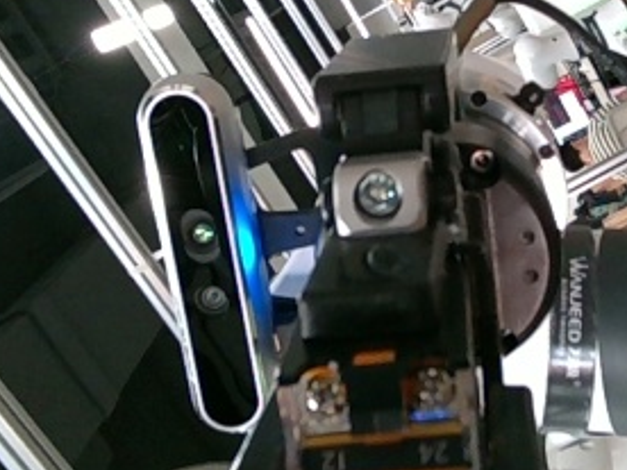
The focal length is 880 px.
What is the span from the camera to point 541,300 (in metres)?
0.272

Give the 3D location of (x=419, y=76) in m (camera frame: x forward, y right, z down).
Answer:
(0.175, 0.021, -0.032)

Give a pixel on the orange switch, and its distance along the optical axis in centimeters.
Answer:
[396, 464], 14.0 centimeters

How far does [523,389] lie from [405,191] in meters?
0.041

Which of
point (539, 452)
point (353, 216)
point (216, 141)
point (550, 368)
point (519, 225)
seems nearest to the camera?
point (539, 452)

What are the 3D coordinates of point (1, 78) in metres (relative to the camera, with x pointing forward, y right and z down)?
(1.538, -0.511, -0.264)

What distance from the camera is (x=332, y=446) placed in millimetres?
141

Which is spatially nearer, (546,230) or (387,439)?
(387,439)

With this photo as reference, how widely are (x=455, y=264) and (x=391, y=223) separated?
1.5 cm

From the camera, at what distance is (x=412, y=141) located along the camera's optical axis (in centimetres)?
17.2

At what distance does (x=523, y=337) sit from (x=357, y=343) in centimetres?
14.4

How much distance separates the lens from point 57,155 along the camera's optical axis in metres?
1.579

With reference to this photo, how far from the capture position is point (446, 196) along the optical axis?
0.173 meters

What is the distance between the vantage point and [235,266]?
0.294 meters

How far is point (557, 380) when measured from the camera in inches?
16.21

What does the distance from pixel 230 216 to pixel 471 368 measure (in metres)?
0.163

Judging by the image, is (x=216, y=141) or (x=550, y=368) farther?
(x=550, y=368)

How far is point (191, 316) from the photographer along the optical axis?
308 mm
